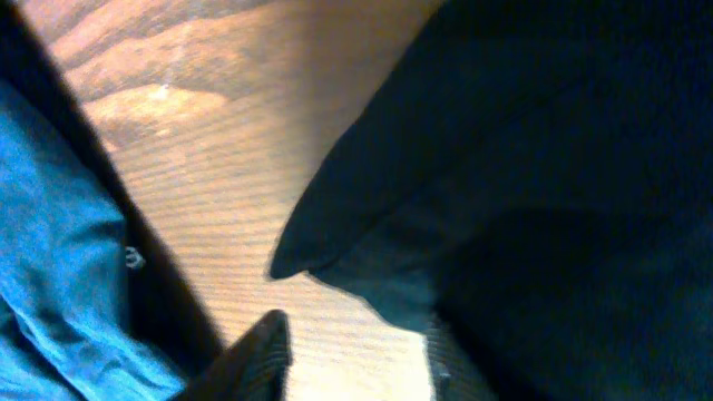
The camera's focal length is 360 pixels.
Looking at this wrist-camera photo, should the end effector go up or down to be pointed right at the dark fabric at (x=504, y=205)?
Answer:
Up.
Where does the dark fabric at (x=504, y=205) sit laterally compared with the fingertips?
Answer:
1.2 inches to the right.
